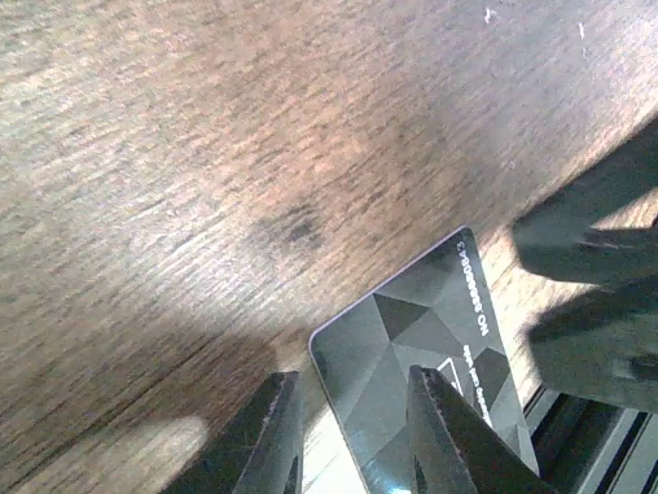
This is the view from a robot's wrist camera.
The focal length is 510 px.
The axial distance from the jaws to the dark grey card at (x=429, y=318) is 2.8 centimetres.
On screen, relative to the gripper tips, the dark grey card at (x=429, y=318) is higher.
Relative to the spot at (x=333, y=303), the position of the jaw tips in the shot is lower.
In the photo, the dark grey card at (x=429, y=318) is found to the right of the gripper.
